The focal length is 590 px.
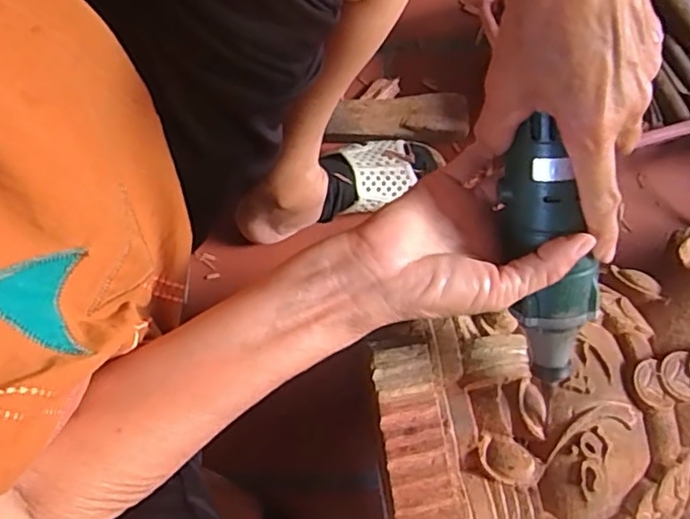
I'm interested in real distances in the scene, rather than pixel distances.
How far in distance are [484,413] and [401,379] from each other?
0.062 metres

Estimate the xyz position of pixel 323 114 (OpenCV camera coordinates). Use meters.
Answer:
(-0.018, -0.121, 0.494)

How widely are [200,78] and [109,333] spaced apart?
18.0 cm

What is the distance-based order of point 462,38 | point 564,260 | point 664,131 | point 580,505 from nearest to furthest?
1. point 564,260
2. point 580,505
3. point 664,131
4. point 462,38

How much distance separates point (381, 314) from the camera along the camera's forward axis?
0.314 m

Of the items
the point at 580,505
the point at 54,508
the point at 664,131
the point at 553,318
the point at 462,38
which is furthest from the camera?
the point at 462,38

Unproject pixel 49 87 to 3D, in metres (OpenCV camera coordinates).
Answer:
(-0.130, -0.075, 0.259)

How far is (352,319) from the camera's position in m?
0.314

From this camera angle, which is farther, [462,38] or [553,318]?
[462,38]

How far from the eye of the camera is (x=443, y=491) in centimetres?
38.3

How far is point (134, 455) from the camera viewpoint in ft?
0.943

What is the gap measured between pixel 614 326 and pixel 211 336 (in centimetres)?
30.1

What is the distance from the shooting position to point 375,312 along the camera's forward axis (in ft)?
1.026

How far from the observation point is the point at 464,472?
403 mm

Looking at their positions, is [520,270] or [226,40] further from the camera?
[226,40]

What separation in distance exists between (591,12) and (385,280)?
154mm

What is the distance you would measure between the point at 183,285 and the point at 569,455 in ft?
0.915

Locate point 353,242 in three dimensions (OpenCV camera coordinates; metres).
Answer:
(0.005, -0.009, 0.315)

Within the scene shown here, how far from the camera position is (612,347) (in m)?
0.433

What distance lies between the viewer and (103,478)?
0.282 m

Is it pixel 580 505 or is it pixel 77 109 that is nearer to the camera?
pixel 77 109

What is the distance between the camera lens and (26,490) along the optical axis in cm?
27.3

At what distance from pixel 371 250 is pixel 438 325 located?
136mm
